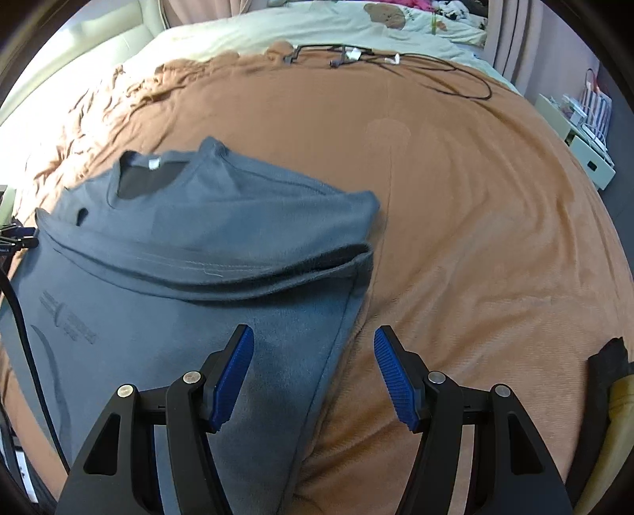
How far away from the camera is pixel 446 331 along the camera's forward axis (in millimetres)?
158
